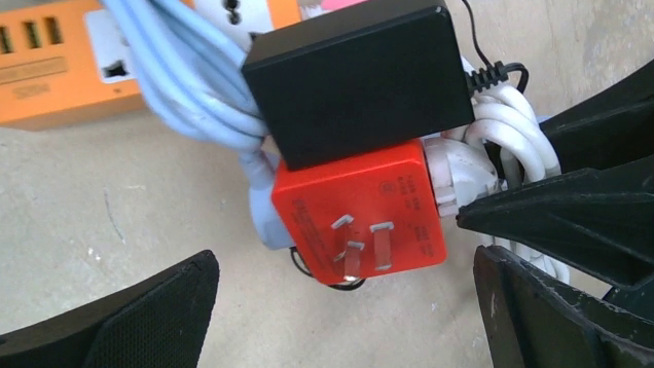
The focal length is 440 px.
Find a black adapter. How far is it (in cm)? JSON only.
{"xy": [356, 78], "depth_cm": 14.1}
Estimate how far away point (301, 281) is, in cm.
27.3
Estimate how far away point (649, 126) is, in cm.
17.2
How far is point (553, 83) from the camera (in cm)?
33.0
